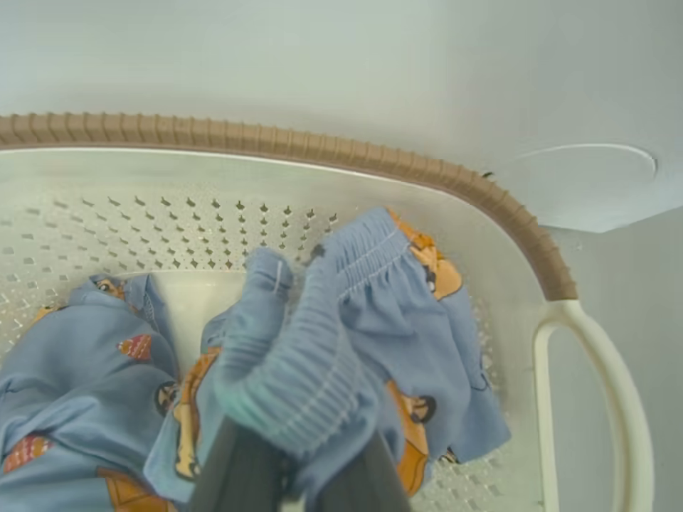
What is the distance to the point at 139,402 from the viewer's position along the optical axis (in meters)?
0.162

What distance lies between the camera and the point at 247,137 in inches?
5.49

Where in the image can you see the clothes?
(353,321)

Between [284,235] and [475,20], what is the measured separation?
134mm

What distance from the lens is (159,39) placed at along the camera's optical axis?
0.366 ft

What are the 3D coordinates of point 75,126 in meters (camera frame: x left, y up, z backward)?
(0.102, 0.050, -0.122)

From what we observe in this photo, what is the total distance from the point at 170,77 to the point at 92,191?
0.063 meters

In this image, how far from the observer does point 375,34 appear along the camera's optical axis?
114 millimetres

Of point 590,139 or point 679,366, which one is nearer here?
point 590,139

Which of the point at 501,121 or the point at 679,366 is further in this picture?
the point at 679,366

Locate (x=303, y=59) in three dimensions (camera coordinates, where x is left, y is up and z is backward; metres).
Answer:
(0.014, 0.072, -0.124)

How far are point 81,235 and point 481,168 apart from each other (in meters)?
0.226

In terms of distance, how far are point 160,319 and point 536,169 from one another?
0.819ft

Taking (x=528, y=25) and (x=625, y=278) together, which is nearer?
(x=528, y=25)

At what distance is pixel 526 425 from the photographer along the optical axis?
0.504 feet

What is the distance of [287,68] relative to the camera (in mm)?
128

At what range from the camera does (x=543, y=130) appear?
17.0cm

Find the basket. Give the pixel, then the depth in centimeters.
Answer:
(210, 135), 13.6 centimeters

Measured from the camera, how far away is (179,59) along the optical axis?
12.1 centimetres
